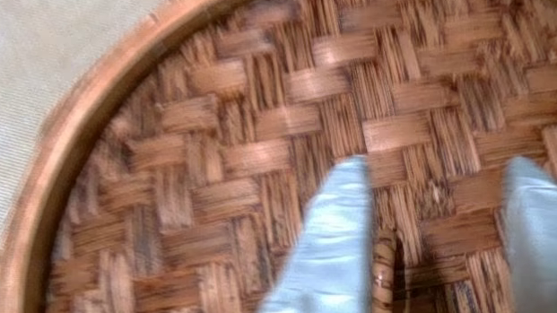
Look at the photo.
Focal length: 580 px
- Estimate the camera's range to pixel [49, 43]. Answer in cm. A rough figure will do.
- The depth is 45 cm.
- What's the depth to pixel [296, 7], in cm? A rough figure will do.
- 22 cm.
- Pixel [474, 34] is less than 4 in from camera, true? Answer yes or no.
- no
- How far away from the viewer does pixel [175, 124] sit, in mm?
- Roughly 219 mm from the viewpoint.
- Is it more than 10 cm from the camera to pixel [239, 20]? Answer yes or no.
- yes
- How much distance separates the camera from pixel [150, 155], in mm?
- It's 217 mm away.
